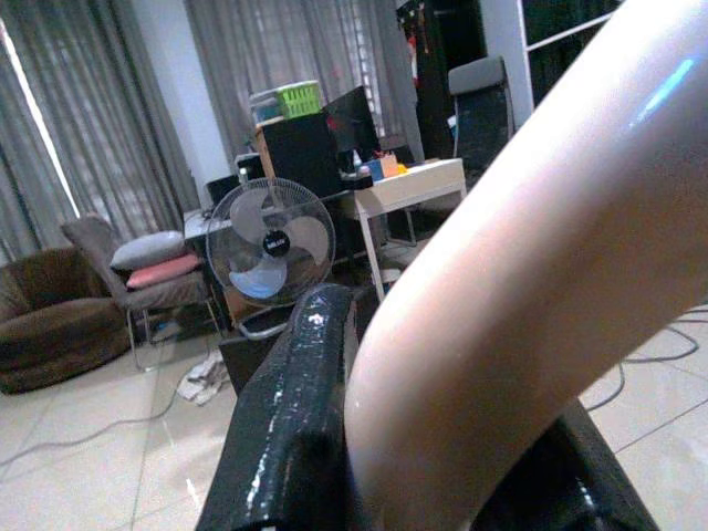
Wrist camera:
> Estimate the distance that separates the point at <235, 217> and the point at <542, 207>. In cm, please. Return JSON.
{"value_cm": 133.6}
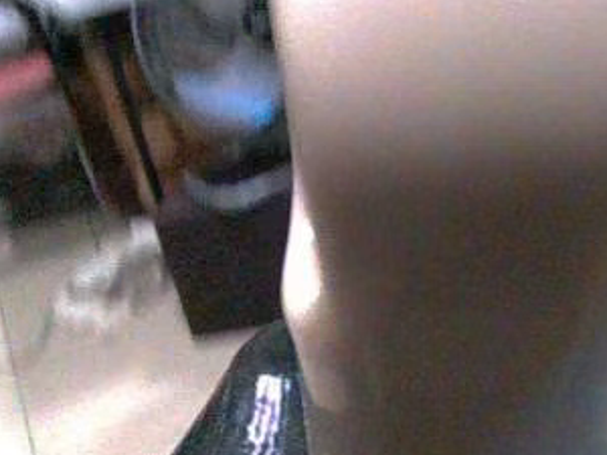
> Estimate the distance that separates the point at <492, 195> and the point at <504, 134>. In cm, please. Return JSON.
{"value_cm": 0.4}
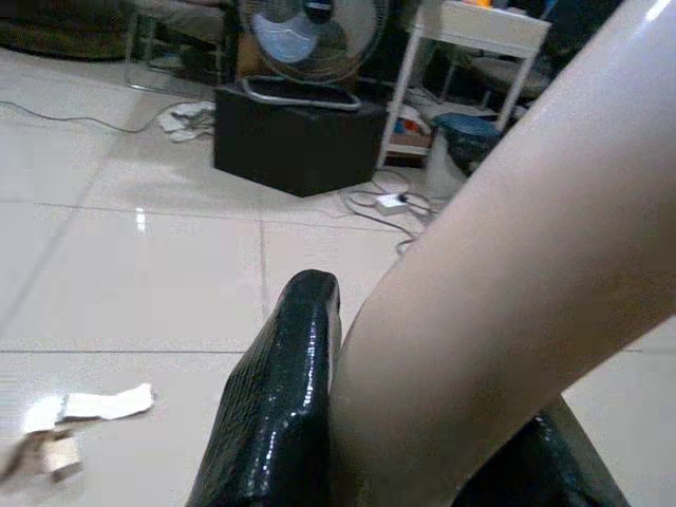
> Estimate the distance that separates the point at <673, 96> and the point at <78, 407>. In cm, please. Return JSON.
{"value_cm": 85.1}
